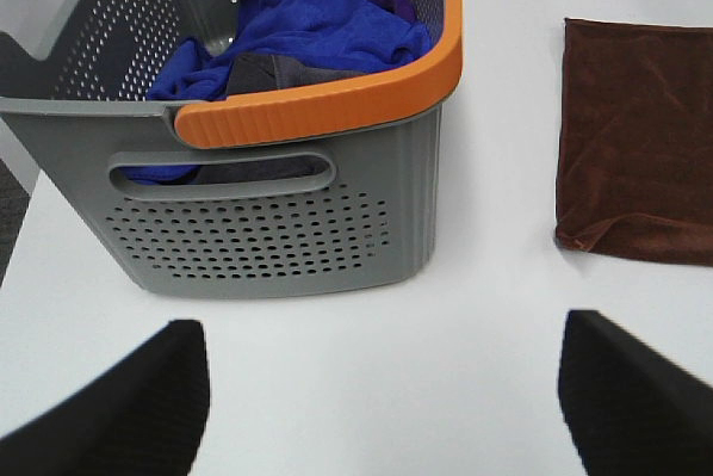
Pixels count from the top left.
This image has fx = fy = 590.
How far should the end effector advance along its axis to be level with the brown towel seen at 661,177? 34.4 centimeters
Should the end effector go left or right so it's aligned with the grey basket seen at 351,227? left
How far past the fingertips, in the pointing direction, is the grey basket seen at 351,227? 23.3 centimeters
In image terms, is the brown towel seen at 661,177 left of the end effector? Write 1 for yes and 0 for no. 0
